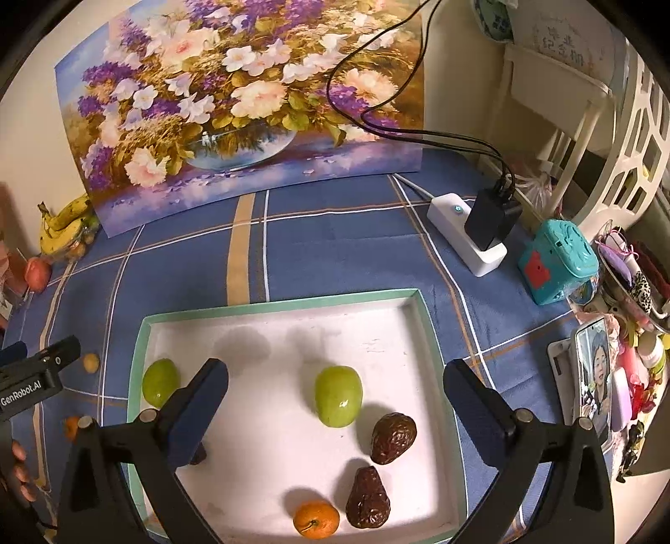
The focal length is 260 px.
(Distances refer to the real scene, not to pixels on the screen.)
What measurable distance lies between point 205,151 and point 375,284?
30.6cm

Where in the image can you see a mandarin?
(316, 519)

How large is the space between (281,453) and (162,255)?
301 mm

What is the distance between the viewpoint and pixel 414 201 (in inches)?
13.63

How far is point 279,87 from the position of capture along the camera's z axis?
26.2cm

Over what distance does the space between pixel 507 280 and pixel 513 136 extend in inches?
13.97

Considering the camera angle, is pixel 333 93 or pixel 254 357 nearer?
pixel 254 357

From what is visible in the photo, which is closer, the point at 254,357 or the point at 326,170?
the point at 254,357

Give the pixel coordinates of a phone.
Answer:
(595, 377)

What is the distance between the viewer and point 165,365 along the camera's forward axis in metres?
0.199

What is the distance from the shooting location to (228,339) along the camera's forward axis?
0.788 feet

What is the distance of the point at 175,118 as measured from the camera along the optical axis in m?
0.254

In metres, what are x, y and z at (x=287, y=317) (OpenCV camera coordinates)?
(-0.045, 0.030, 0.247)

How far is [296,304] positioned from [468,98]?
48.2cm

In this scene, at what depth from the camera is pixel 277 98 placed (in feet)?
0.898

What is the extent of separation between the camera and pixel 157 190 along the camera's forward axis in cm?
32.3

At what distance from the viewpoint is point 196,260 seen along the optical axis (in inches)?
11.62

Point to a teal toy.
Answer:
(557,268)

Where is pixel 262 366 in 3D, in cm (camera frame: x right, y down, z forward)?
(-6.7, 7.4, 22.6)

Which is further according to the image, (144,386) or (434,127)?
(434,127)
